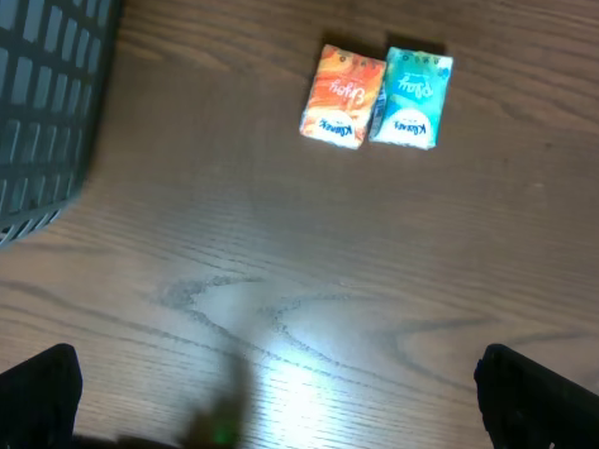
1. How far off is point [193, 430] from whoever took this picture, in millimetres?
About 410 millimetres.
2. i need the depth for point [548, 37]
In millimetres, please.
365 millimetres, roughly.
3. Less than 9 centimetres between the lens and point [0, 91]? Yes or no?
No
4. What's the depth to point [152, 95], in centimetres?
It's about 36.7 centimetres away.
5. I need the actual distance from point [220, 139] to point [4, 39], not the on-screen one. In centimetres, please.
~19.2 centimetres
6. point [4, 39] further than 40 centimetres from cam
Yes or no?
No
